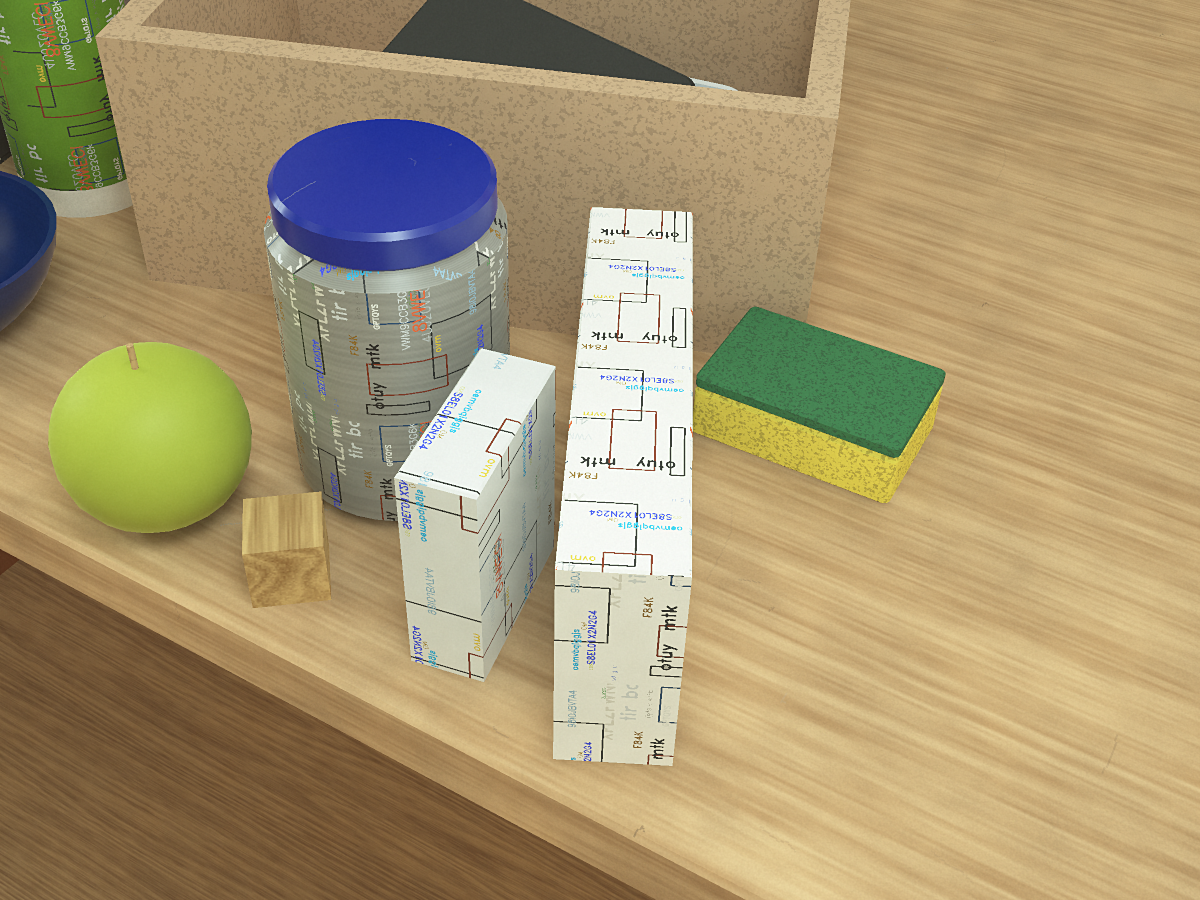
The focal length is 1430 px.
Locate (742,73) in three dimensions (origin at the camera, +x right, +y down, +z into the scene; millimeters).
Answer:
(74, -196, 743)

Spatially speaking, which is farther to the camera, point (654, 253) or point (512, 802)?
point (654, 253)

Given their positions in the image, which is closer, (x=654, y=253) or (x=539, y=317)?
(x=654, y=253)

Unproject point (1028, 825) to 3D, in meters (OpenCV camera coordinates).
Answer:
(0.136, 0.119, 0.455)

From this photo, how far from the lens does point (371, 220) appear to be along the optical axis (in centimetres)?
46.5

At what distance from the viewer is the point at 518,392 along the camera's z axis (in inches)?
18.45

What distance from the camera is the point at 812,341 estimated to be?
588 mm

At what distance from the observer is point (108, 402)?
1.635 ft

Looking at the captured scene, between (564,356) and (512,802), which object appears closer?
(512,802)

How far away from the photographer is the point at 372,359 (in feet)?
1.600

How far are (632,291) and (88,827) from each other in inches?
32.97

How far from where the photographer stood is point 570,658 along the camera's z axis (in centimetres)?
43.3

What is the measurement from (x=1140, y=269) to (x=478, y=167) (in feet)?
1.184

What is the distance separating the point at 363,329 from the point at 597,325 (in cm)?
7.9

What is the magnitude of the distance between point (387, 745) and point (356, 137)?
213mm

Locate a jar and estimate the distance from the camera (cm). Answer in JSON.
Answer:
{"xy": [381, 293], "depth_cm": 46.9}

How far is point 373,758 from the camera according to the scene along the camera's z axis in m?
1.195

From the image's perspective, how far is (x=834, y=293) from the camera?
2.187ft

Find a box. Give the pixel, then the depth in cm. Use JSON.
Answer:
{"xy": [478, 512], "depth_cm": 43.7}
